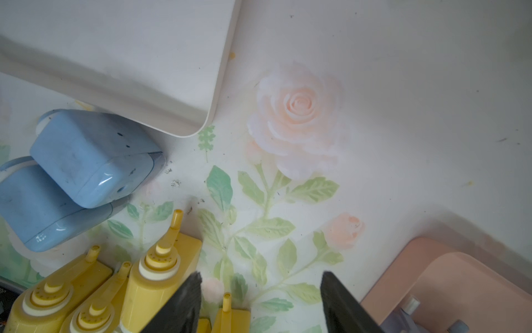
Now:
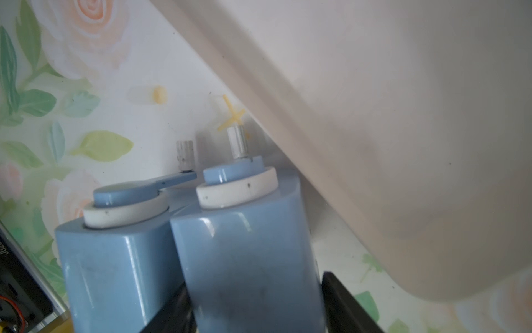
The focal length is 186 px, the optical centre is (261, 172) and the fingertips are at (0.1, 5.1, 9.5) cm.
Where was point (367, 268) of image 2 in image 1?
[205, 151]
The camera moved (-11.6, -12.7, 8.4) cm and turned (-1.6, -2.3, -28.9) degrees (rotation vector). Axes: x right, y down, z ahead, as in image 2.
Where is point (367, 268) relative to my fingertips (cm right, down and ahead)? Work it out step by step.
In image 1: (205, 151)
Lens distortion: small
Without the rotation = (205, 151) rotated by (1.6, 2.3, 28.9) degrees = (231, 124)
Shift in y = 124 - 268 = -144 px
Pixels from centre = 124 - 172 = -48 px
Depth = (focal length * move down - pixels from centre * move ahead) / shift = (186 * (-12.7) - (-48) * 8.4) / (-144) = (-2362.2 - (-403.2)) / (-144) = -1959 / (-144) = 13.6 cm
Right of the camera ~ 7.8 cm
Down from the camera ~ 6.5 cm
Offset = (right, down, depth) - fingertips = (7.8, 6.5, 13.6) - (0.1, 5.1, 9.5) = (7.7, 1.4, 4.1) cm
Between the fingers? no
